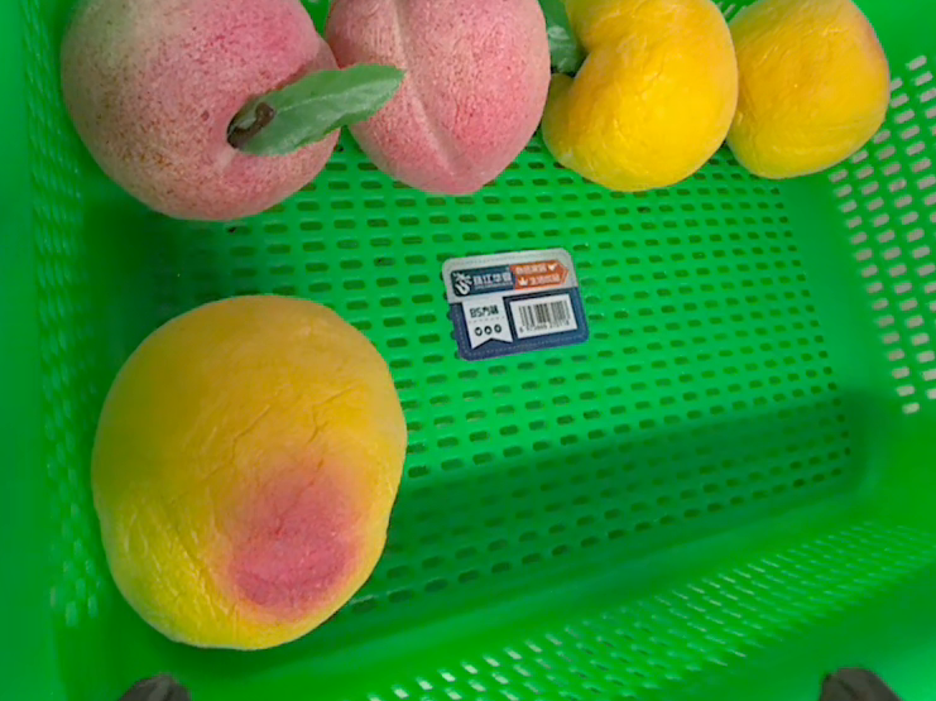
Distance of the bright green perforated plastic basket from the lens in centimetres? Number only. 35.5
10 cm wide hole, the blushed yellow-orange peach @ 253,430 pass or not yes
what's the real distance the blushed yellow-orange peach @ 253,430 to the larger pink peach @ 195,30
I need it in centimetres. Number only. 9.1
